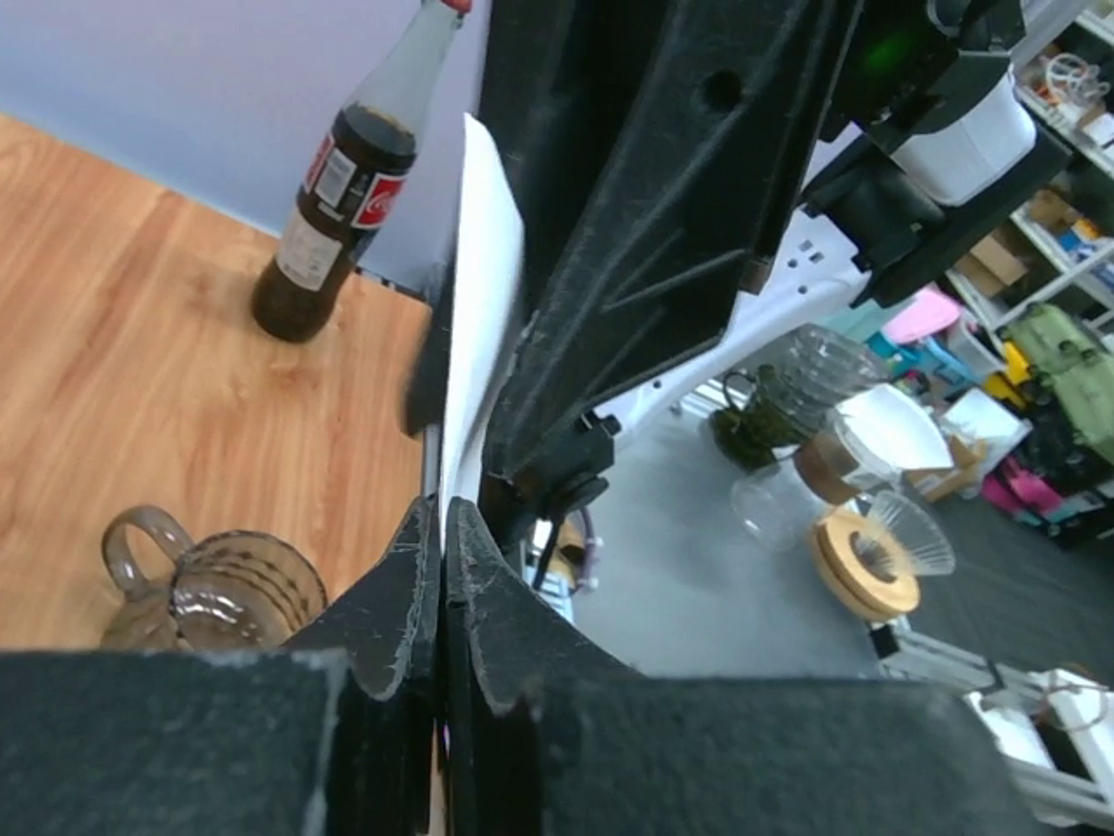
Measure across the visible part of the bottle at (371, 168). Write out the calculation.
True size ≈ 5.9 cm
Opposite edges: (322, 143), (402, 184)
Size in pixels = √((402 - 322)² + (184 - 143)²) = 90 px
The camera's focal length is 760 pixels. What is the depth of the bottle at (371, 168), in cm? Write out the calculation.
Distance = focal length · true size / size in pixels = 760 · 5.9 / 90 = 49.8 cm
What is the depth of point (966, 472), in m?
3.109
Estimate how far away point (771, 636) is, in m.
0.681
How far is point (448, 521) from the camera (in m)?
0.129
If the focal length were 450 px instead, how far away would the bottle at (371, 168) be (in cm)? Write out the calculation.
Distance = focal length · true size / size in pixels = 450 · 5.9 / 90 = 29.5 cm
